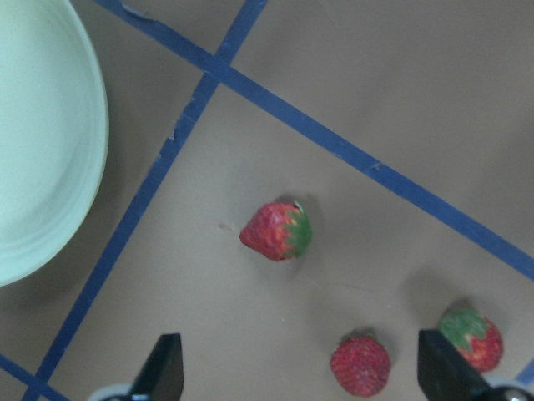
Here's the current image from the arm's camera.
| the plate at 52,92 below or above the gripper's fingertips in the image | above |
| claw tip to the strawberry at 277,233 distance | 52 mm |
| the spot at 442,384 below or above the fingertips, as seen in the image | below |
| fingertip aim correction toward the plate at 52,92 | 130 mm to the left, 111 mm up |
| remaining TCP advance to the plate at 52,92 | 60 mm |
